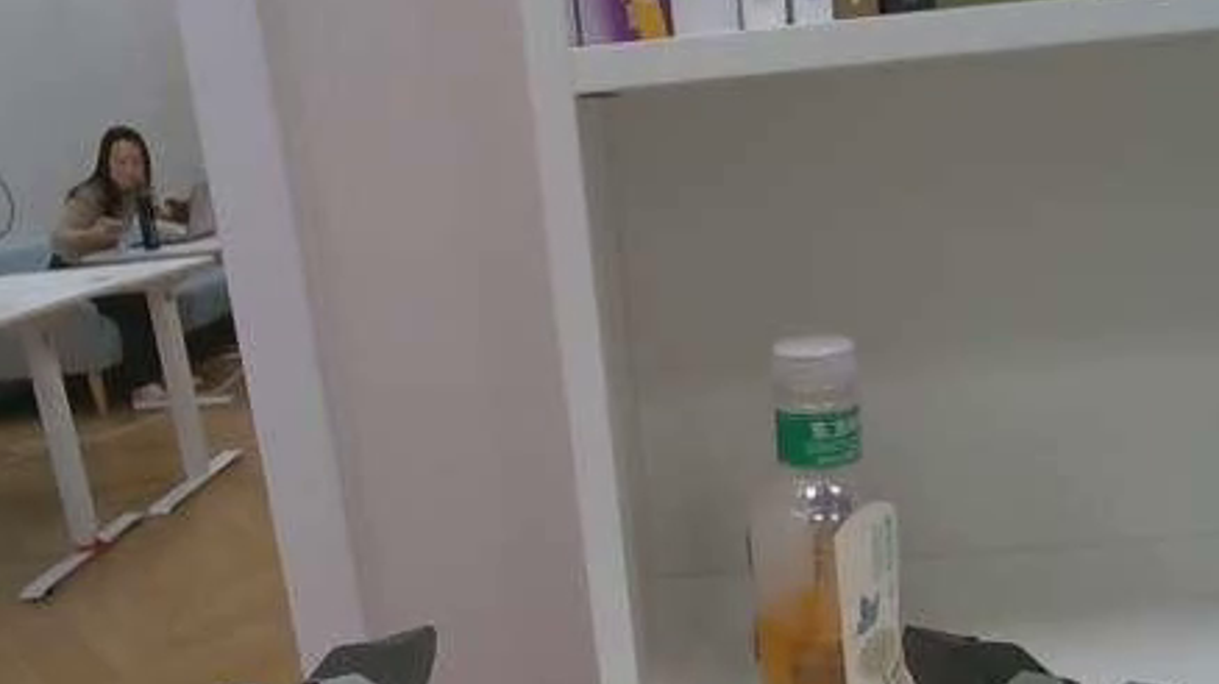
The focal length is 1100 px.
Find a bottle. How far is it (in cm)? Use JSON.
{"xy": [819, 540], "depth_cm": 51.4}
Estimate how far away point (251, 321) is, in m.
0.734
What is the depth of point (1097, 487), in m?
0.736
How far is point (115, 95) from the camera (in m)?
5.746
